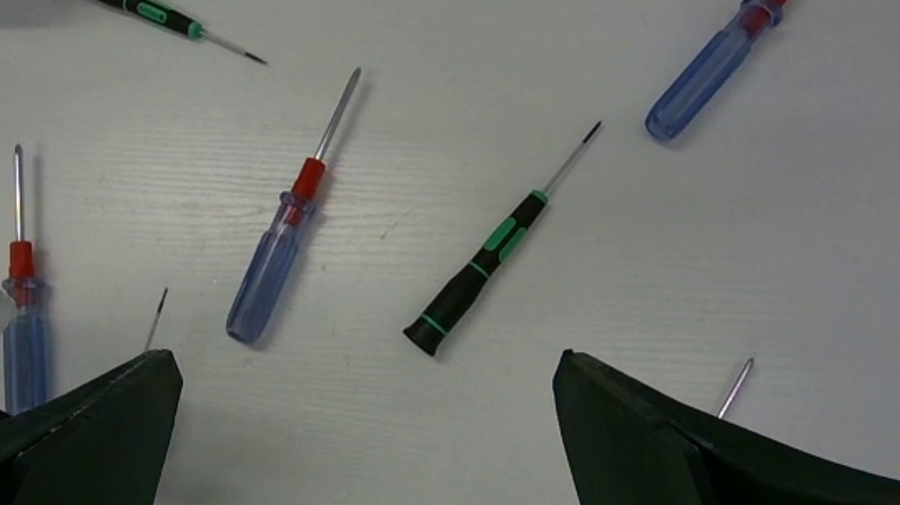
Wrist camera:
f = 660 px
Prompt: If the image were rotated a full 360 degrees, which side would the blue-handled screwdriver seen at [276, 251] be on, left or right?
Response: Left.

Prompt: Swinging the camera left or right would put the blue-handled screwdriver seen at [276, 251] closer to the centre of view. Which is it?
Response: Left.

